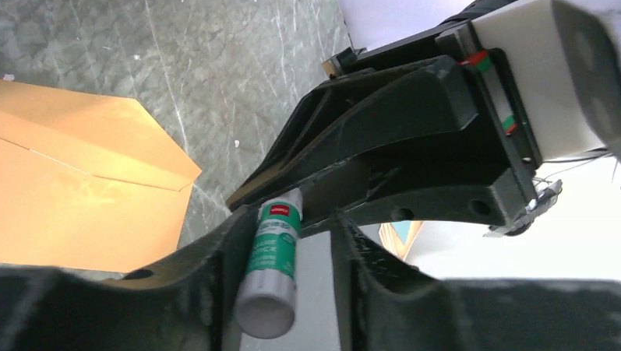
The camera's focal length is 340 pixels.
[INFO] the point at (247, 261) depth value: 4.6 in
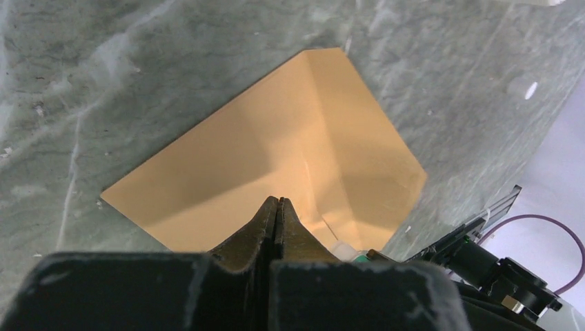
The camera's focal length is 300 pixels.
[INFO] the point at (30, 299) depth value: 1.2 in
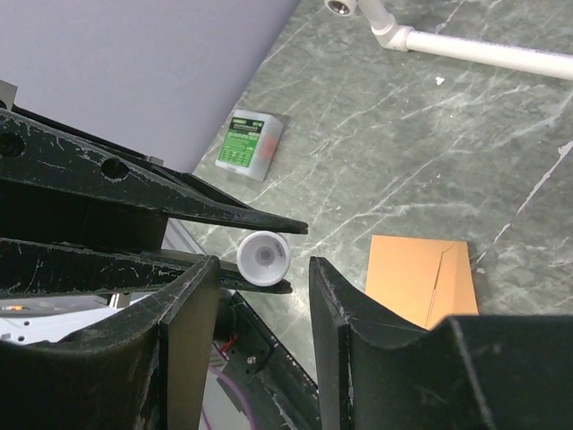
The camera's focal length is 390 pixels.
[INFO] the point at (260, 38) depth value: 28.6 in
